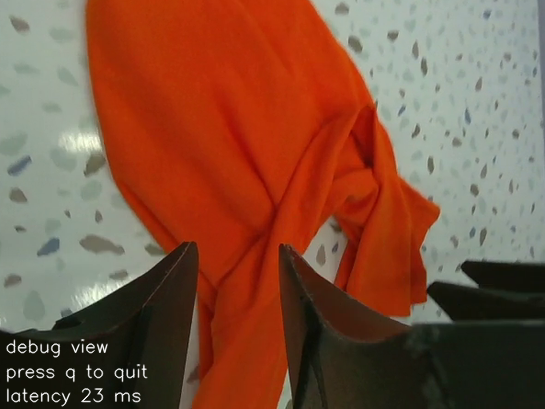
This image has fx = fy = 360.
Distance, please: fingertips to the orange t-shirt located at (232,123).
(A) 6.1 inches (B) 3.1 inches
(A)
